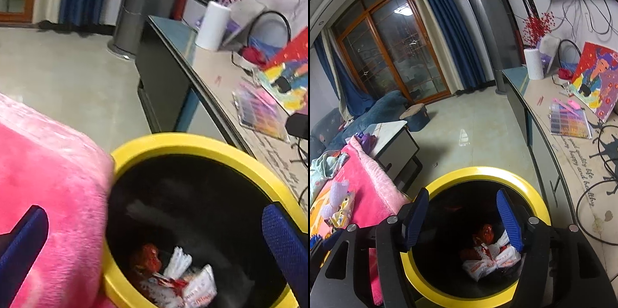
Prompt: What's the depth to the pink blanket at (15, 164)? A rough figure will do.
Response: 19 centimeters or so.

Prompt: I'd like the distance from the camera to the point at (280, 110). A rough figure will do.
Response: Roughly 75 centimeters.

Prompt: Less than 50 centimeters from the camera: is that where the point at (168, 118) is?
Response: no

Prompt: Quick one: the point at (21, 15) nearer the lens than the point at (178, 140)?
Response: no

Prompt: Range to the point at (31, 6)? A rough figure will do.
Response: 179 centimeters from the camera.

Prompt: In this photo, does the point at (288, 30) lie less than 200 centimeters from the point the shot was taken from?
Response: yes

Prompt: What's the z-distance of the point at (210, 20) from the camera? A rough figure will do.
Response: Its depth is about 93 centimeters.

